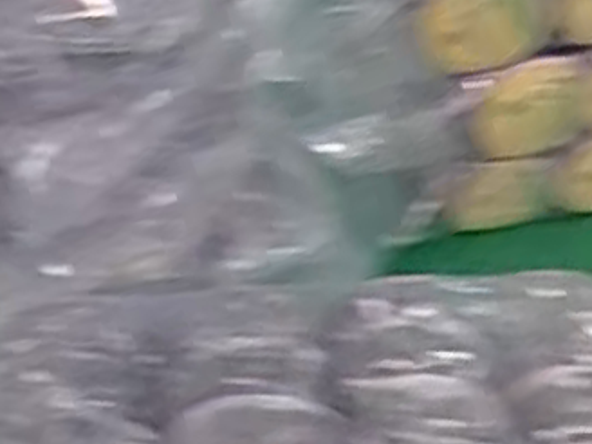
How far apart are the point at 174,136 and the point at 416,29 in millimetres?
309

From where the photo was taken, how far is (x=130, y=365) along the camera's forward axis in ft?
3.817

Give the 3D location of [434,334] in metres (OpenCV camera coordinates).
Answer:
(0.137, 0.112, 1.188)

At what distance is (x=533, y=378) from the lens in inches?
46.07

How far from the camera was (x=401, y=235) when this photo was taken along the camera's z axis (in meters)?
1.607

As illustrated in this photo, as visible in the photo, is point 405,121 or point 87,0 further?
point 405,121

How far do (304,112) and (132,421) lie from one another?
0.478m

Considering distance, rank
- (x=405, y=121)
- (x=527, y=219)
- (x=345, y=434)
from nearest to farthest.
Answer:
1. (x=345, y=434)
2. (x=405, y=121)
3. (x=527, y=219)

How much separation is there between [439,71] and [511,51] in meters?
0.093

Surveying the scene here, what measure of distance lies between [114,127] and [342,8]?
0.296m

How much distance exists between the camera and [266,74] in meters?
1.390

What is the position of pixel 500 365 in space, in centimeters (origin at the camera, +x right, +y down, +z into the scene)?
(20.1, 14.1, 117.0)

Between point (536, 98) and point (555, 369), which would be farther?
point (536, 98)

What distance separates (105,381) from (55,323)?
0.306 ft

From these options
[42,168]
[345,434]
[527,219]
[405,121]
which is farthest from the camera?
[527,219]

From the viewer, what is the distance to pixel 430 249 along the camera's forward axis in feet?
5.367

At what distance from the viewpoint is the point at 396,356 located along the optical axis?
3.837ft

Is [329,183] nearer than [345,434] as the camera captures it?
No

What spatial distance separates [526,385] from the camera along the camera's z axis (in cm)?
116.8

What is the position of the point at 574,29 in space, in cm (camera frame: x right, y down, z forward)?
(34.0, -23.4, 143.0)

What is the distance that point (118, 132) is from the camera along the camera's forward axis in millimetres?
1371

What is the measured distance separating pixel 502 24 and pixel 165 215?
46.0 cm

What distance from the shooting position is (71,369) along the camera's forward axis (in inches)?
45.24
